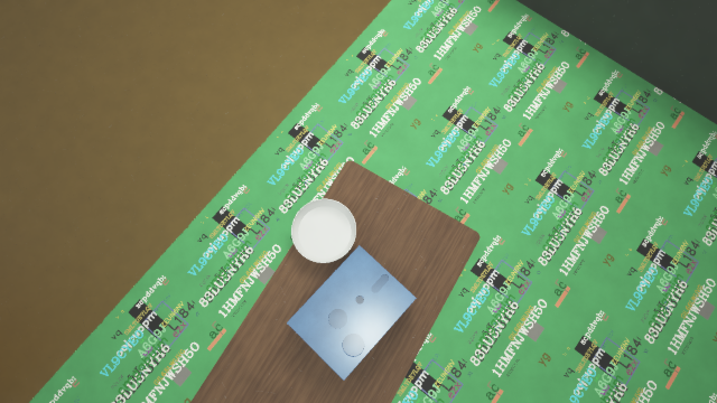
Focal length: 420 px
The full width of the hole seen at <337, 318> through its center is 3.3cm.
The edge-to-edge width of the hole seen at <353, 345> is 3.7cm.
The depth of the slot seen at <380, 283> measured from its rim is 0.5cm.
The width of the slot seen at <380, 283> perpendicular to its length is 1.4cm.
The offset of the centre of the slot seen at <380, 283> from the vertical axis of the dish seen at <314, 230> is 14.1cm.
